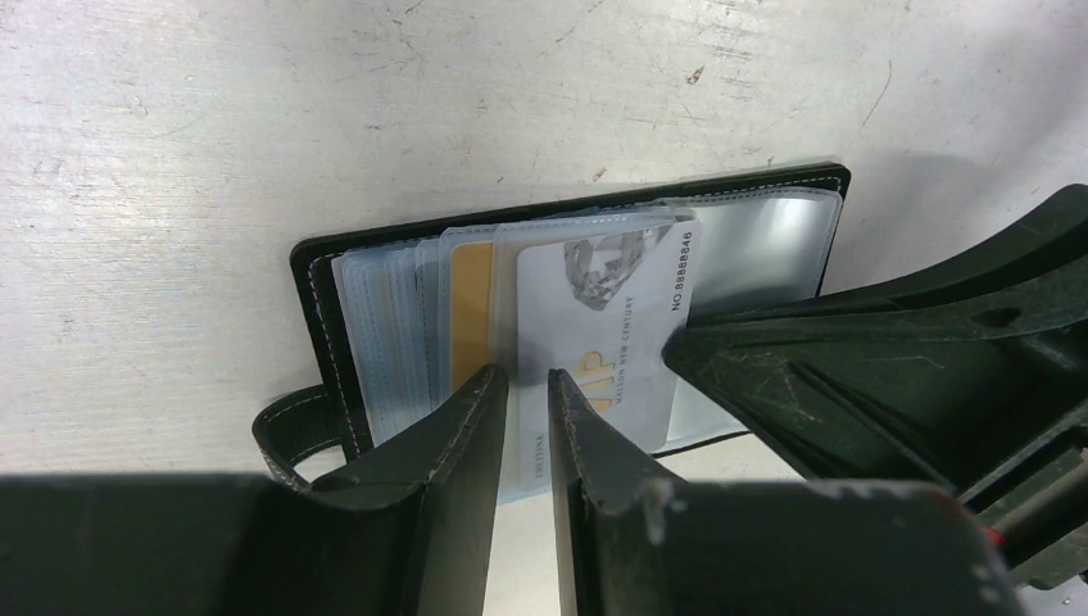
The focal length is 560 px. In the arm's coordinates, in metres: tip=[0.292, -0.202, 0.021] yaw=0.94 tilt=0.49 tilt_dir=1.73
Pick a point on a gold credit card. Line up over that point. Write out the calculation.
Gold credit card: at (470, 257)
Where the gripper would land: (514, 363)
Gap right in the image ≈ -0.011 m
Gap up in the image ≈ 0.034 m
Image right, in the arm's axes = (cos(yaw), sin(yaw)) = (cos(0.94), sin(0.94)) = (0.590, 0.808)
Image up, in the arm's axes = (-sin(yaw), cos(yaw)) = (-0.808, 0.590)
Move = gap right * image right + gap up * image up = -0.011 * (0.590, 0.808) + 0.034 * (-0.808, 0.590) = (-0.034, 0.011) m
New position = tip + move = (0.292, -0.202) + (-0.034, 0.011) = (0.258, -0.191) m
Distance to move = sqrt((-0.034)^2 + 0.011^2) = 0.036 m
Already lined up (within 0.02 m)? 0.036 >= 0.02, so no
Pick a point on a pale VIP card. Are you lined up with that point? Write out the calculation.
Pale VIP card: at (606, 282)
Where the gripper would land: (514, 363)
Gap right in the image ≈ 0.025 m
Gap up in the image ≈ 0.021 m
Image right, in the arm's axes = (cos(yaw), sin(yaw)) = (cos(0.94), sin(0.94)) = (0.590, 0.808)
Image up, in the arm's axes = (-sin(yaw), cos(yaw)) = (-0.808, 0.590)
Move = gap right * image right + gap up * image up = 0.025 * (0.590, 0.808) + 0.021 * (-0.808, 0.590) = (-0.002, 0.033) m
New position = tip + move = (0.292, -0.202) + (-0.002, 0.033) = (0.290, -0.169) m
Distance to move = sqrt((-0.002)^2 + 0.033^2) = 0.033 m
Lined up (within 0.02 m)? 0.033 >= 0.02, so no
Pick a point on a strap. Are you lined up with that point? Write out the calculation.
Strap: at (297, 429)
Where the gripper would land: (514, 363)
Gap right in the image ≈ -0.060 m
Gap up in the image ≈ -0.011 m
Image right, in the arm's axes = (cos(yaw), sin(yaw)) = (cos(0.94), sin(0.94)) = (0.590, 0.808)
Image up, in the arm's axes = (-sin(yaw), cos(yaw)) = (-0.808, 0.590)
Move = gap right * image right + gap up * image up = -0.060 * (0.590, 0.808) + (-0.011) * (-0.808, 0.590) = (-0.027, -0.055) m
New position = tip + move = (0.292, -0.202) + (-0.027, -0.055) = (0.265, -0.257) m
Distance to move = sqrt((-0.027)^2 + (-0.055)^2) = 0.061 m
Lined up (within 0.02 m)? 0.061 >= 0.02, so no
